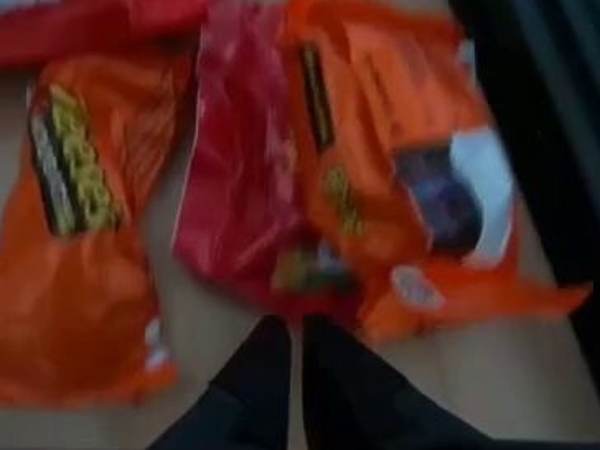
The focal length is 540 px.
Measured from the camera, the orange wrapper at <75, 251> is 0.10 m away.
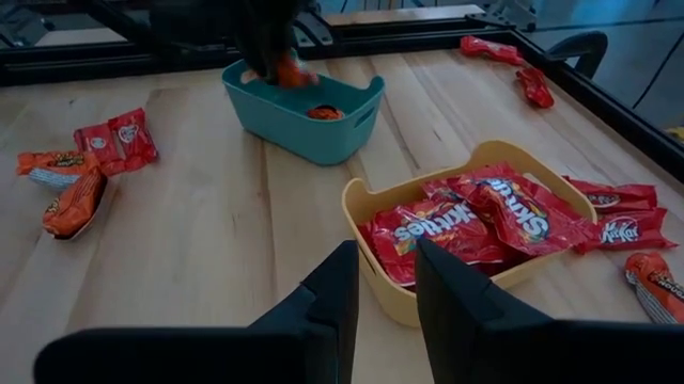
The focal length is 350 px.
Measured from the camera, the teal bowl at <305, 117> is 0.30 m away.
